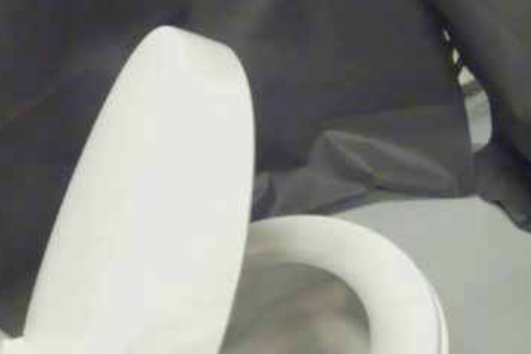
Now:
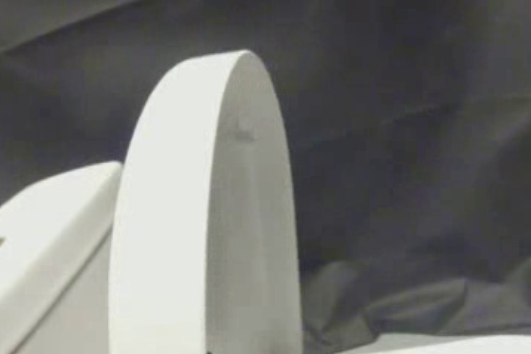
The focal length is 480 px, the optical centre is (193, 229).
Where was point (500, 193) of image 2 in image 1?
[262, 87]
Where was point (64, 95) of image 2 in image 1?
out of view
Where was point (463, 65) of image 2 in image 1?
out of view
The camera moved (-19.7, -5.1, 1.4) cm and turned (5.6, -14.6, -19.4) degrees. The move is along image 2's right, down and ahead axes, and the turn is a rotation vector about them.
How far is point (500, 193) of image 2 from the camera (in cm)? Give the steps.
Same point in image 1: (262, 87)
Lens distortion: too large to triangulate
Depth by eye ≈ 86.1 cm
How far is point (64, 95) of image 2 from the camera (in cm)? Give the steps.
Same point in image 1: out of view, so can't triangulate
Depth by eye ≈ 85.6 cm
